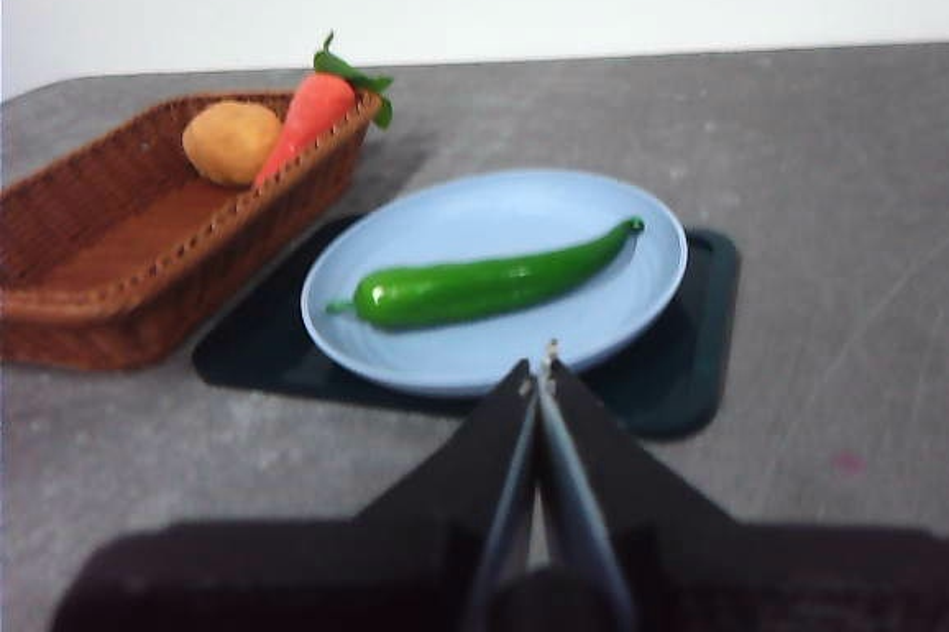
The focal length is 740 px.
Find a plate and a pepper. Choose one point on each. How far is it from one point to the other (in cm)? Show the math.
Plate: pixel (478, 214), depth ≈ 45.6 cm
Pepper: pixel (495, 281), depth ≈ 36.8 cm
Difference in the image plane ≈ 3.9 cm
Depth difference = 45.6 - 36.8 = 8.8 cm
Distance = sqrt(difference in the image plane^2 + depth difference^2) = sqrt(3.9^2 + 8.8^2) = 9.6 cm
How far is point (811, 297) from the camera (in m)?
0.372
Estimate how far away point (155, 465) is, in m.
0.329
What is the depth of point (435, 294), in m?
0.364
